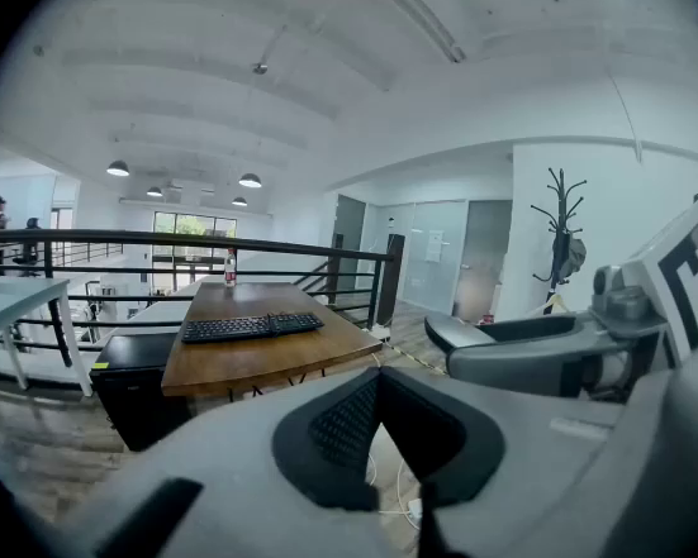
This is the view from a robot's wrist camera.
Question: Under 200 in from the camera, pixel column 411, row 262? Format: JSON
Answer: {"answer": true}

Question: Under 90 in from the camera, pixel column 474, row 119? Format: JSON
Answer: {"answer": true}

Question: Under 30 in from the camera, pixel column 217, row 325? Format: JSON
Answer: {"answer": true}

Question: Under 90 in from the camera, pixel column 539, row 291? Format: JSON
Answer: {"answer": true}

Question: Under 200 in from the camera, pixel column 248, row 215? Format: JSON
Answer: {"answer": false}

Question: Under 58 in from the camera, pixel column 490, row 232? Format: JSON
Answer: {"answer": false}

